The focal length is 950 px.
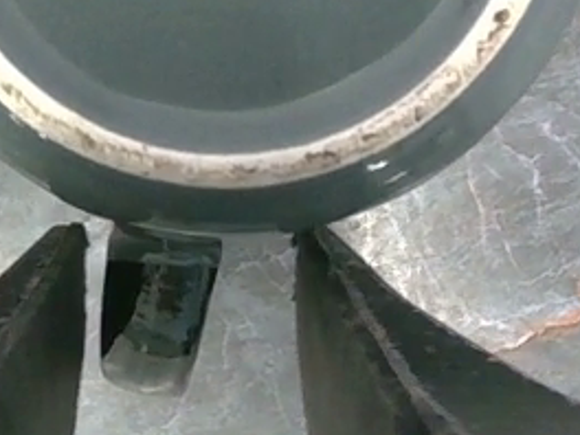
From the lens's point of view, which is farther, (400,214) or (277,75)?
(400,214)

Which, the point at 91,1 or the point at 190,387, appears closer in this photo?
the point at 91,1

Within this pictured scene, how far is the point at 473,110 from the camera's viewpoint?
101 mm

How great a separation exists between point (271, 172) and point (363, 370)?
2.3 centimetres

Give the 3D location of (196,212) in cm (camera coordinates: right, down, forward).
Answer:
(-1.0, -0.1, 10.3)

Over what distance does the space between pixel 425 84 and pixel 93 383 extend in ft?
0.395

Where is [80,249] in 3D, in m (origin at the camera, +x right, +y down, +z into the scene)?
(-0.030, 0.004, 0.132)

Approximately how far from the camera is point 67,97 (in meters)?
0.098

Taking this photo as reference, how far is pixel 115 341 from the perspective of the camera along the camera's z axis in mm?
129

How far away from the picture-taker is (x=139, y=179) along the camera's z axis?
0.101 metres

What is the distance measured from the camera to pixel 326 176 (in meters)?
0.101

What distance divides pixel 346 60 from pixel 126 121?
24 millimetres

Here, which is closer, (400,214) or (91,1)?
(91,1)

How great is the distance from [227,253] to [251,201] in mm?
91

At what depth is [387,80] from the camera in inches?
3.95

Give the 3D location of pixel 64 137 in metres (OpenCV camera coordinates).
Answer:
(-0.024, -0.009, 0.099)

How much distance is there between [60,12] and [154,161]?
0.062ft

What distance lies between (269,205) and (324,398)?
2.6cm

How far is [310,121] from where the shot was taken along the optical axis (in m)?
0.101

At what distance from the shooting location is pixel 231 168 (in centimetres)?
10.0

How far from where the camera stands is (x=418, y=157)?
0.102 m
